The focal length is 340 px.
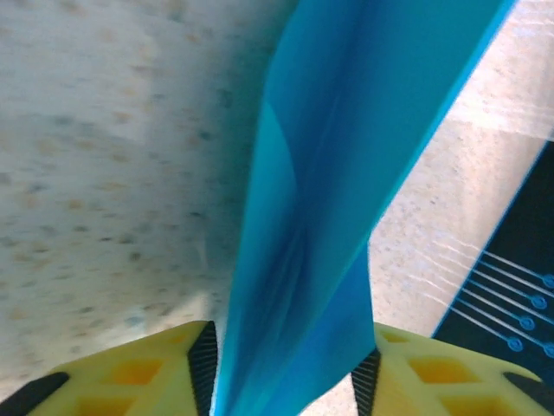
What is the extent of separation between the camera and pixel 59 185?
0.219ft

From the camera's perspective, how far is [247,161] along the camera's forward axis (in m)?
0.100

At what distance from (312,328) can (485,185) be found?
1.071 ft

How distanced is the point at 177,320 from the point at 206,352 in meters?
0.030

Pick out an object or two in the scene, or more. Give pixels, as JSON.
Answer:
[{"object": "slim layered paper plane", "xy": [346, 174]}]

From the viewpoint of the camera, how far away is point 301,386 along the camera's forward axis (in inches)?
3.40

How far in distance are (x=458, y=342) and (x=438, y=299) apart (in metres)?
0.188

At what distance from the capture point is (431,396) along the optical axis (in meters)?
0.055

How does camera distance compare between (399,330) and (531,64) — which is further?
(531,64)

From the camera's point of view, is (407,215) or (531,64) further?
(531,64)

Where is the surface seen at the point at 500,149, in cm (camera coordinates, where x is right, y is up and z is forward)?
(21.4, 6.0, 32.3)

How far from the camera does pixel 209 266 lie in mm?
106

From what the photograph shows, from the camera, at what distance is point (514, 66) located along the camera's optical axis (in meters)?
0.248

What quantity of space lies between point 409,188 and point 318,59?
13.1cm

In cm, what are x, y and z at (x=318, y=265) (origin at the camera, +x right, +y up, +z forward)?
(1.0, -1.4, 8.7)

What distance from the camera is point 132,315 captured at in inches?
3.65

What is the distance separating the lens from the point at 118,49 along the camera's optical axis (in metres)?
0.064

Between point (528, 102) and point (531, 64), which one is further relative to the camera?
point (528, 102)
